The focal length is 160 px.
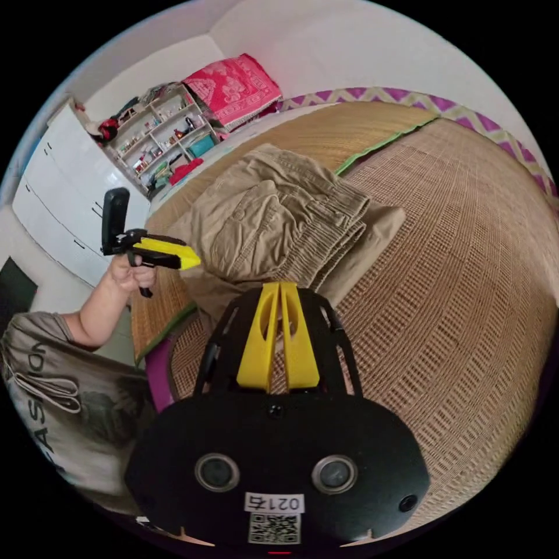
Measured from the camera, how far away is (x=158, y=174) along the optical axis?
7.814 feet

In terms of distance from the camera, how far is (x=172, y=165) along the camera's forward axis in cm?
253.3
